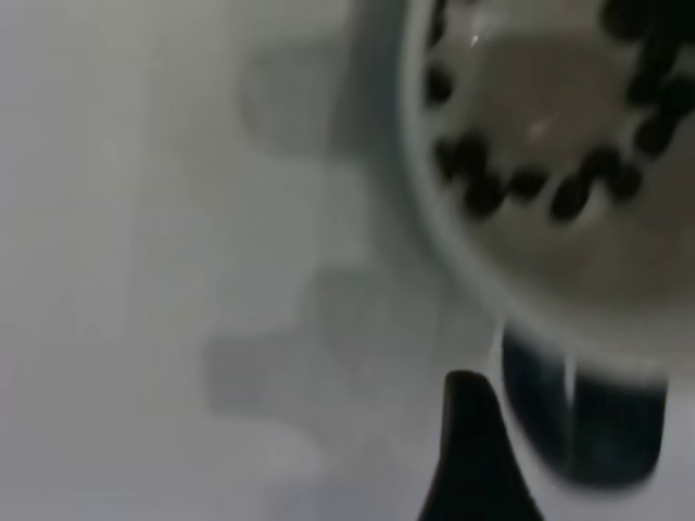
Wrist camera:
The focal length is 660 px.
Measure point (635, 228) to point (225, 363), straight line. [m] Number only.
0.130
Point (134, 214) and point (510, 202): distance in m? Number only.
0.111
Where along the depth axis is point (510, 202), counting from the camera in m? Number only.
0.194
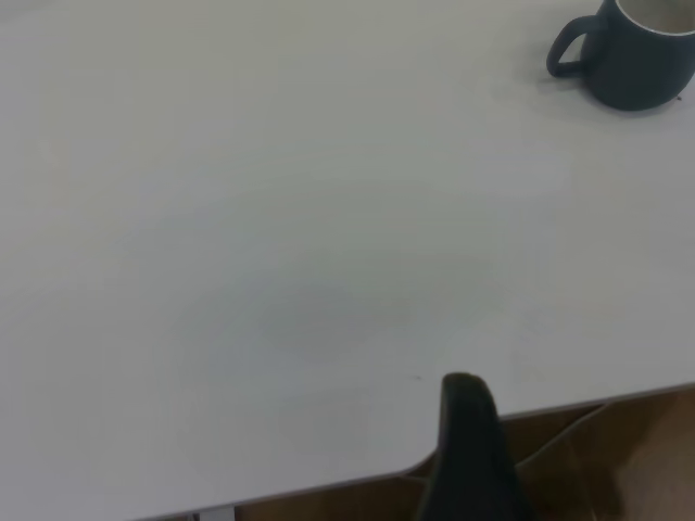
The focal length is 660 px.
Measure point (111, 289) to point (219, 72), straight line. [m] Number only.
0.223
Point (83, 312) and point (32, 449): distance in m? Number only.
0.103
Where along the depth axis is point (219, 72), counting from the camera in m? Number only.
0.602
